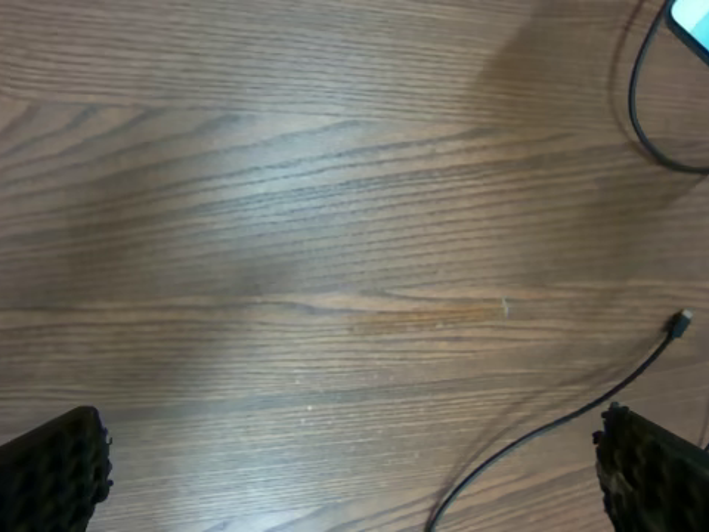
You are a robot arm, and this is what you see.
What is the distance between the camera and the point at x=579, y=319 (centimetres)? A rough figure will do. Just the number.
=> 41
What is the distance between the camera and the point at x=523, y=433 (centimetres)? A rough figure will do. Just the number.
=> 41
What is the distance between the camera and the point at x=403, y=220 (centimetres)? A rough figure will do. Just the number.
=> 35
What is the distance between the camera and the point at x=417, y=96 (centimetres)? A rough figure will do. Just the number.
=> 34
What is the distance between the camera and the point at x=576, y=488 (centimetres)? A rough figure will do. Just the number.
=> 43
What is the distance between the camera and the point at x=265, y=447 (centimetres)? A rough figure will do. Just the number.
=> 34
